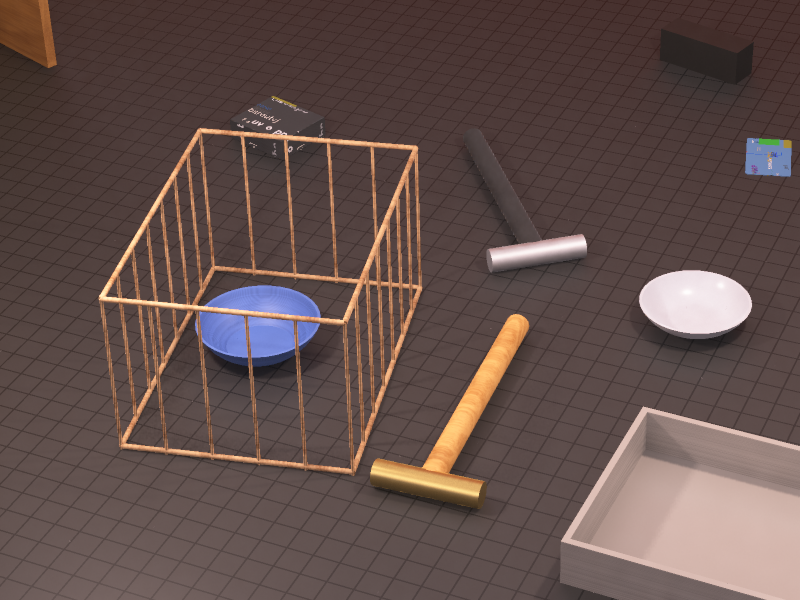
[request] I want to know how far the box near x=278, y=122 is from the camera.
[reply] 2.52 m.
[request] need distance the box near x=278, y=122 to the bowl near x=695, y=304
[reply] 0.61 m.
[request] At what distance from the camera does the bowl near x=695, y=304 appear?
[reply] 2.21 m.
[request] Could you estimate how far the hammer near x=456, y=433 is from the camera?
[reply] 2.00 m.
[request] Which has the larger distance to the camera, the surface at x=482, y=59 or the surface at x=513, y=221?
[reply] The surface at x=482, y=59.
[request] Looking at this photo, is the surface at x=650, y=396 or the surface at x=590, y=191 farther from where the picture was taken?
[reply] The surface at x=590, y=191.
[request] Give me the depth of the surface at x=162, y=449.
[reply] 2.02 m.
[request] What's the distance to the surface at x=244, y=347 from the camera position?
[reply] 2.17 m.
